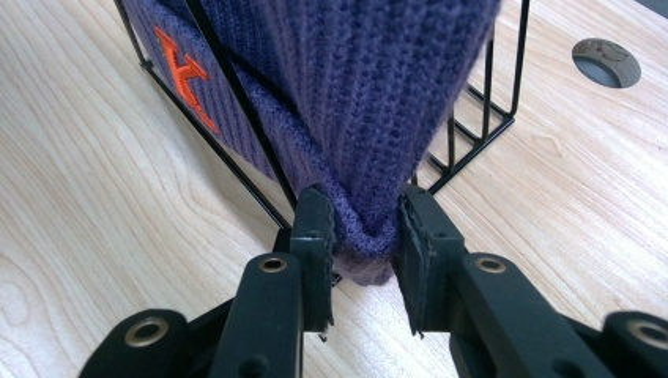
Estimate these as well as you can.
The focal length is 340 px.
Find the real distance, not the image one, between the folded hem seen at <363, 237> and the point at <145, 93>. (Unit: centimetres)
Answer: 20.1
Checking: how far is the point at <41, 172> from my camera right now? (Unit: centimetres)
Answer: 19.1
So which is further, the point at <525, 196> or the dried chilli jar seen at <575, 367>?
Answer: no dried chilli jar visible
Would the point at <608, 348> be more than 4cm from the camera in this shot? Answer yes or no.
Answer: yes
